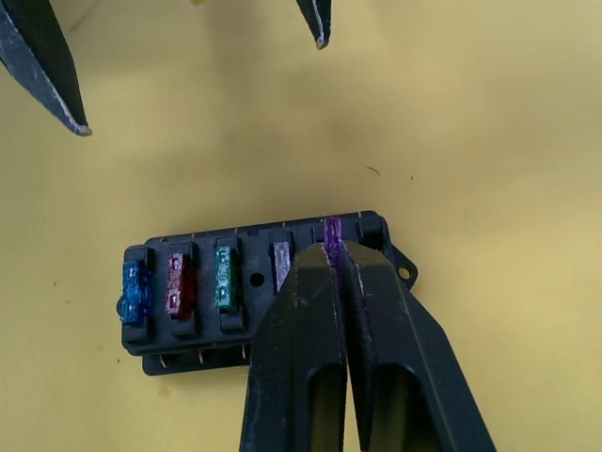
The tiny purple blade fuse near (332,230) has a depth from the camera of 4in.
The distance from the tiny purple blade fuse near (332,230) to the surface at (365,191) is 2in.
The 3D distance between the surface at (265,379) and the surface at (175,249) comes to 3in.
The straight-line distance between the surface at (470,247) and the surface at (416,340) is 4in.
A string stretched from the surface at (161,197) to the surface at (34,20) would measure 3in.
Of the surface at (416,340) and the surface at (34,20), the lower depth value goes to the surface at (416,340).
The range from the camera to the surface at (161,197) is 6in.
